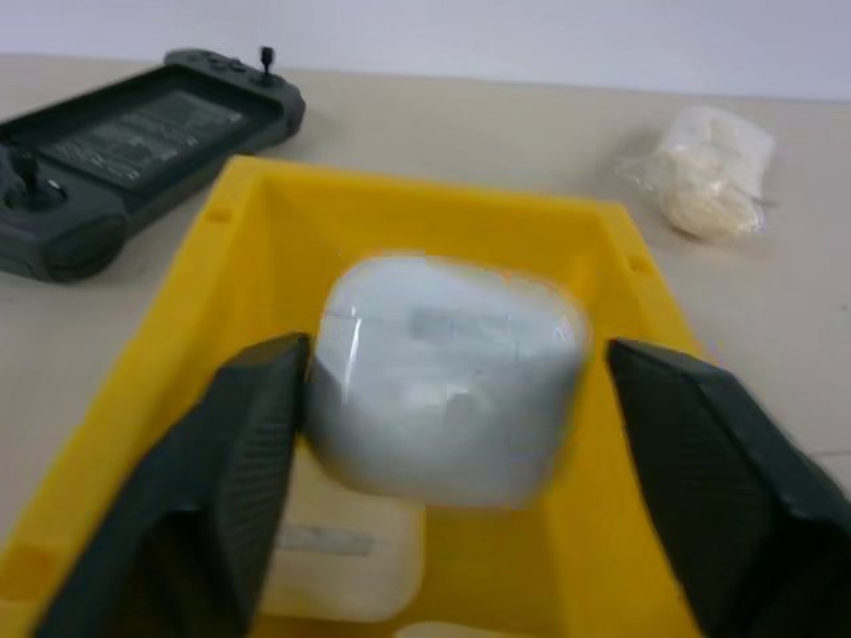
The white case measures 4.7 cm across.
